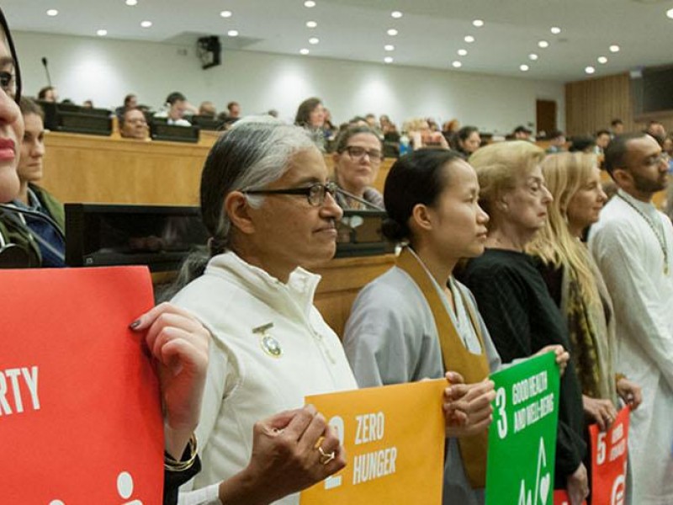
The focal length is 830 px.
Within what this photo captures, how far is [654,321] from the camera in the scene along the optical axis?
3.20m

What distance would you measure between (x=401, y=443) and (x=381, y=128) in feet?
40.8

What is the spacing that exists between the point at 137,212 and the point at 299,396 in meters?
0.90

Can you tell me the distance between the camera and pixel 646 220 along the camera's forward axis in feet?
11.3

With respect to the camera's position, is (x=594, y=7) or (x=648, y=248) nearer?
(x=648, y=248)

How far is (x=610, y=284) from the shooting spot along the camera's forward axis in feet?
10.9

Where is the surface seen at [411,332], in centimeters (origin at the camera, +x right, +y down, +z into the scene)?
(19, 20, 207)

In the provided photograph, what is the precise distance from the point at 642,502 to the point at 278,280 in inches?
89.6

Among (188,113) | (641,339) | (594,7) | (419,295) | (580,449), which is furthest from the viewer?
(594,7)

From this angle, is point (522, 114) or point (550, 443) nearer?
point (550, 443)

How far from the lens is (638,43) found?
18.1 metres

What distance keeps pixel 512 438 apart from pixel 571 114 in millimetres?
22547

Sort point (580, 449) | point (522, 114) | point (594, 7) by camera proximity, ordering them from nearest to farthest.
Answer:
point (580, 449) → point (594, 7) → point (522, 114)

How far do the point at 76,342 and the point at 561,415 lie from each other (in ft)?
6.56

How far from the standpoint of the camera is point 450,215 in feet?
7.42

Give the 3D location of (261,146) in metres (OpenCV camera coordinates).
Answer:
(-0.15, -0.21, 1.69)

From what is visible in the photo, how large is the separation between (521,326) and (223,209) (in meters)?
1.14

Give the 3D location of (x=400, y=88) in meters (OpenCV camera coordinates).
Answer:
(1.59, -4.08, 20.83)

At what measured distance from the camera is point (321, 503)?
149 cm

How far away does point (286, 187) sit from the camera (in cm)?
170

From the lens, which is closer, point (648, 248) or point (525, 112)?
point (648, 248)

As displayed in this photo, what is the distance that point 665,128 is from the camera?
68.3ft

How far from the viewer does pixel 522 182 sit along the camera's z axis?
2645 mm
